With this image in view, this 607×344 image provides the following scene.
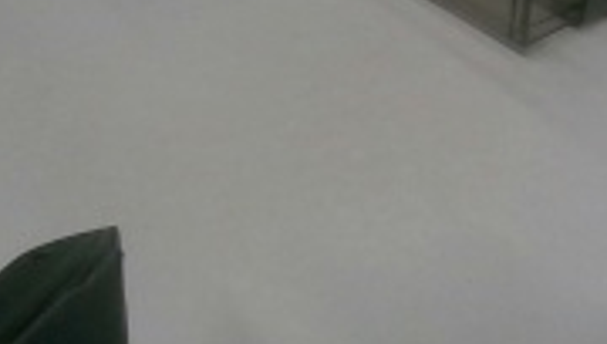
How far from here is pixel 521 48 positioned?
0.829ft

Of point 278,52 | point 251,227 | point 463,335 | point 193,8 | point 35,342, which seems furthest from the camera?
point 193,8

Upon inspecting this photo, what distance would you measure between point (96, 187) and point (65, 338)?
0.485 feet

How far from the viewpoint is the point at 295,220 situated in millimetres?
201

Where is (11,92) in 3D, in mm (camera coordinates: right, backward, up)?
(-99, -259, 27)

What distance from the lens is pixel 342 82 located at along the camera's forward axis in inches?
9.70

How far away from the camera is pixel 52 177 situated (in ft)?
0.735

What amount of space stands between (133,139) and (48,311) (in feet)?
0.539

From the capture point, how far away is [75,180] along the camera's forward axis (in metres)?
0.221

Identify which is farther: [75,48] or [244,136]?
[75,48]

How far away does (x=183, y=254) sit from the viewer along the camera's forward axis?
7.69 inches

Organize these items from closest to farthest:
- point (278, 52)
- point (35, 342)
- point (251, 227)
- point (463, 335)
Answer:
1. point (35, 342)
2. point (463, 335)
3. point (251, 227)
4. point (278, 52)

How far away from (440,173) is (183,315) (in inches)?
3.26

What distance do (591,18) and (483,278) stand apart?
4.99 inches

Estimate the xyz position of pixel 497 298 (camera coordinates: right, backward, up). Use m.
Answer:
(0.048, -0.175, -0.031)

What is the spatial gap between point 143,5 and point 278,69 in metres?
0.074

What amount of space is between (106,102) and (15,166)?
0.037 m

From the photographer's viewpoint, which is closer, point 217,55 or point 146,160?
point 146,160

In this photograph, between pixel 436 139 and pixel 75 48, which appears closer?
pixel 436 139

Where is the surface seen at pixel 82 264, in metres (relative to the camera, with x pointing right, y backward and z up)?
(-0.024, -0.082, -0.010)

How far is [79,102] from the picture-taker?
251 mm

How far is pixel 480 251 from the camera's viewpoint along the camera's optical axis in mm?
187

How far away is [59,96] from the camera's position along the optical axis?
0.835 ft
